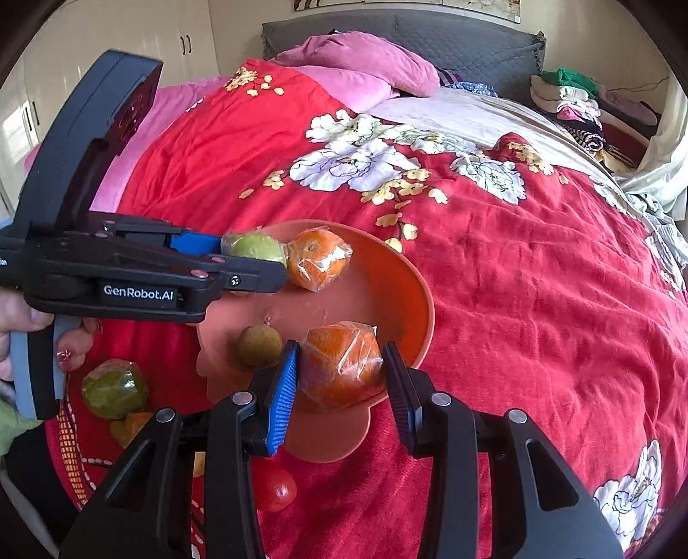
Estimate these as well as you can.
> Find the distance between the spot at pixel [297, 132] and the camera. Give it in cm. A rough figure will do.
Approx. 38 centimeters
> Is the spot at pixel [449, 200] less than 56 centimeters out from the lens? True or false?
True
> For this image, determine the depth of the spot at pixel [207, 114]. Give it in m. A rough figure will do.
Approx. 0.29 meters
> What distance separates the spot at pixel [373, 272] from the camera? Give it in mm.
Approx. 175 millimeters
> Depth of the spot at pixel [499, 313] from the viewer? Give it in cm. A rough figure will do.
Approx. 15 centimeters
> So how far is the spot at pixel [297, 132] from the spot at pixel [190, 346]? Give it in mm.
Approx. 372 millimeters
